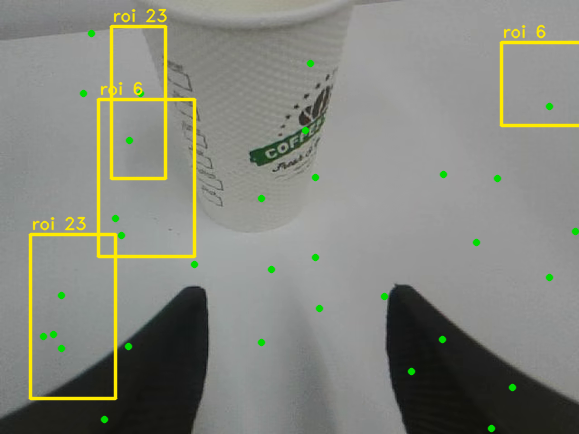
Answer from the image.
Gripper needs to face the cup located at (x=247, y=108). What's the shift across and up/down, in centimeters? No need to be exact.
Left by 2 centimetres, up by 5 centimetres.
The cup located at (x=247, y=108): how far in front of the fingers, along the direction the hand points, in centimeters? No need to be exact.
5 centimetres.
